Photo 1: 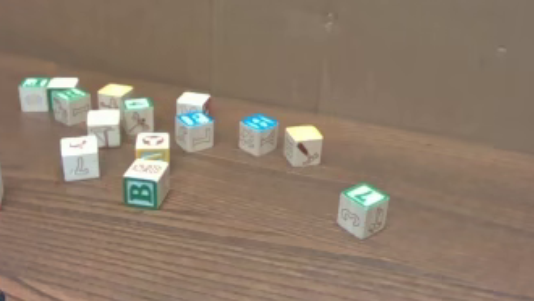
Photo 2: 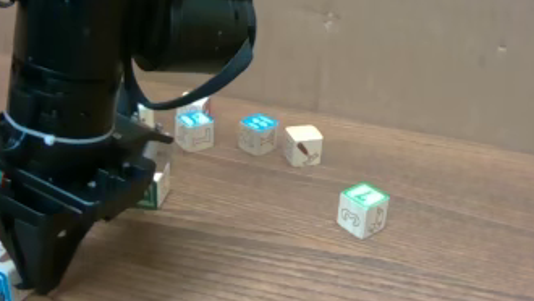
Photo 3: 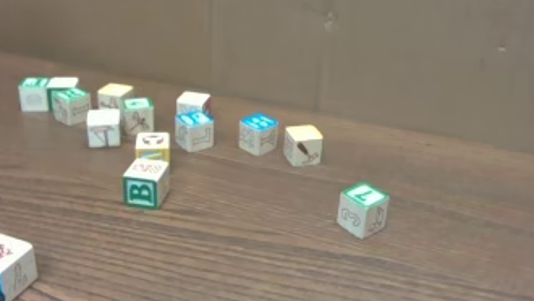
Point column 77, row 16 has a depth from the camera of 743 millimetres.
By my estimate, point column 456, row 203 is 482 millimetres from the camera.
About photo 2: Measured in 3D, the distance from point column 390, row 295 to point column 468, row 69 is 307 millimetres.
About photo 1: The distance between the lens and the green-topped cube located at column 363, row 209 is 416 millimetres.
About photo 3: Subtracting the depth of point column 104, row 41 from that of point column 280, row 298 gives -377 millimetres.
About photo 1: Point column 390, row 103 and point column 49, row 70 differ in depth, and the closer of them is point column 390, row 103.
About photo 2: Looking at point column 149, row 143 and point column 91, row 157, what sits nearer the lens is point column 91, row 157.
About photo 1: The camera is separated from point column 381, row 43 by 593 millimetres.
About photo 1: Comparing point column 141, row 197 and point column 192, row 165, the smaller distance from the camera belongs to point column 141, row 197.
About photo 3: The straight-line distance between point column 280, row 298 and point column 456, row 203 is 211 millimetres.
